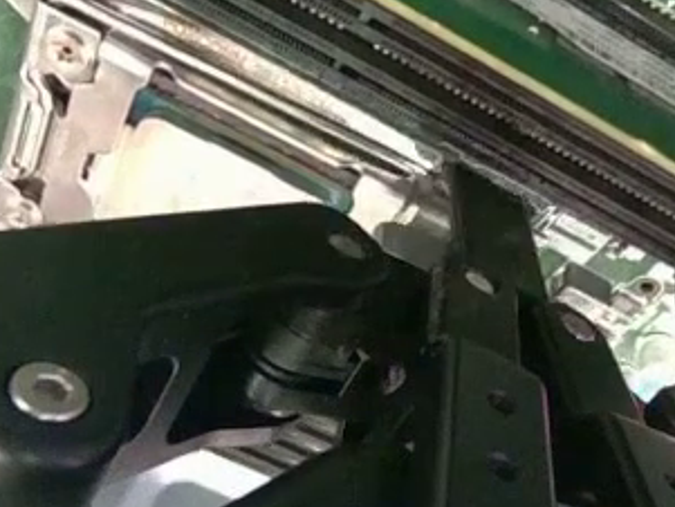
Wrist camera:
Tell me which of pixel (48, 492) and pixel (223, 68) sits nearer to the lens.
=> Pixel (48, 492)
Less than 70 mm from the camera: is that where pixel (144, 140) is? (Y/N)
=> N
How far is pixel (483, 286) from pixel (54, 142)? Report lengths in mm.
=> Approximately 91 mm
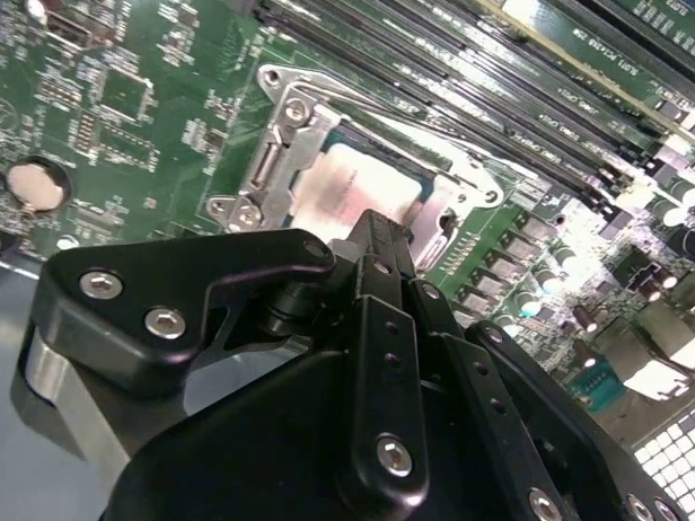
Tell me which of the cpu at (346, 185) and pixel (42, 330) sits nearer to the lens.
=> Pixel (42, 330)
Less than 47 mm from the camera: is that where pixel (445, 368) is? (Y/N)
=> N
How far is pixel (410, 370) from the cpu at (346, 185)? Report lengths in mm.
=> Approximately 98 mm
